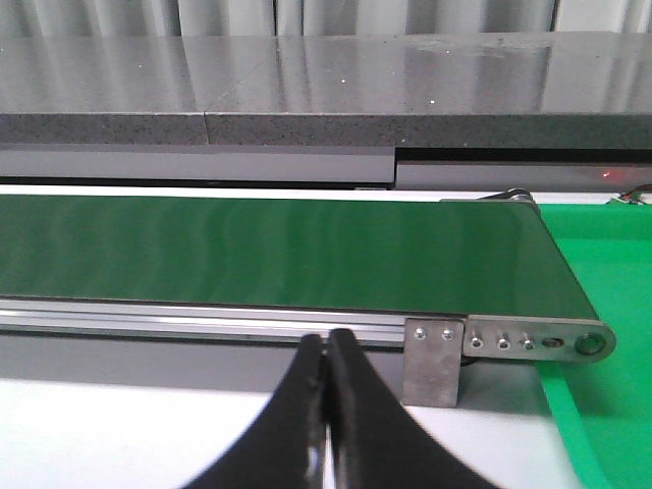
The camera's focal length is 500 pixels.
Tell me if the point at 423,105 is farther away than the point at 174,218.
(A) Yes (B) No
Answer: A
Quick check: how far is the point at 70,416 from the point at 62,163?
(A) 0.22 m (B) 0.42 m
Answer: B
Tell me the distance from the viewpoint to the point at 62,163.
(A) 0.41 m (B) 0.65 m (C) 0.26 m
Answer: B
What is the direct line distance between the point at 314,19 and the point at 222,24?
(A) 0.08 m (B) 0.13 m (C) 0.22 m (D) 0.05 m
Answer: C
Judge whether the point at 317,242 lies more than 0.2 m away from the camera.
(A) No (B) Yes
Answer: B
